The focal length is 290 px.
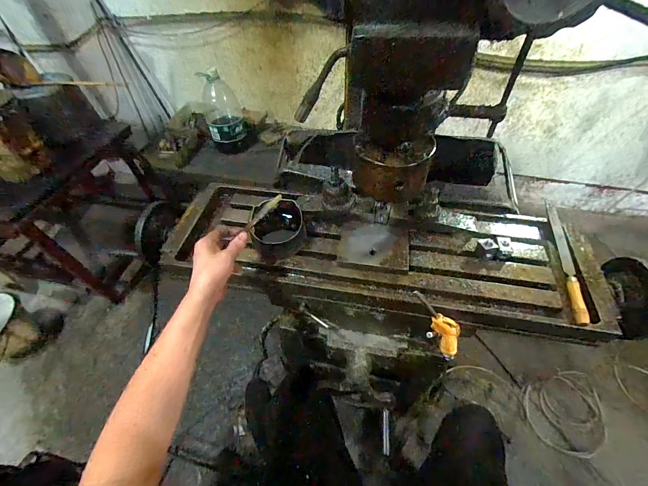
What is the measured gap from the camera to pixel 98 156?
53.33 inches

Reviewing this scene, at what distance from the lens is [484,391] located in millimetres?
1100

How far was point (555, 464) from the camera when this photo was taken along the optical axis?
106.6 centimetres

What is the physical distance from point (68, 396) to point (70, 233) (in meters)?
0.742

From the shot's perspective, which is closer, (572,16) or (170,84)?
(572,16)

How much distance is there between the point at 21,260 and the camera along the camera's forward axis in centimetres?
139.8

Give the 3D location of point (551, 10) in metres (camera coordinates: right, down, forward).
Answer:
(0.185, -0.189, 0.239)

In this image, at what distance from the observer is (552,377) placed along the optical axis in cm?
121.3

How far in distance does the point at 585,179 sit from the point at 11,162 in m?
2.602

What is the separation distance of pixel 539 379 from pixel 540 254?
0.994 metres

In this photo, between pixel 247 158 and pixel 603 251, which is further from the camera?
pixel 603 251

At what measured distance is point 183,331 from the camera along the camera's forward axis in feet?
1.178

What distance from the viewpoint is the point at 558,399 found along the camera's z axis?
3.785ft

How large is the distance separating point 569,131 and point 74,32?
2605 millimetres

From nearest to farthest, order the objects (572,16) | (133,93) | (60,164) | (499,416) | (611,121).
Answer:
(572,16) → (499,416) → (60,164) → (611,121) → (133,93)

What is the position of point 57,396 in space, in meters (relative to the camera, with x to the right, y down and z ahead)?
(-1.166, 0.670, 1.288)

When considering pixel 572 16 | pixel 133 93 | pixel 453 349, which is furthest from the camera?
pixel 133 93

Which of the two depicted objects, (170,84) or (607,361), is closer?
(607,361)

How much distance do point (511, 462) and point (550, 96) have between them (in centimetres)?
153.1

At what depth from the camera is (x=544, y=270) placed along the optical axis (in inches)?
20.84

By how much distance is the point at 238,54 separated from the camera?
1565 millimetres

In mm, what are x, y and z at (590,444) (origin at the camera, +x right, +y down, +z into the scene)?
(989, 749, 1093)

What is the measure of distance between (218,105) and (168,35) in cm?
55.0
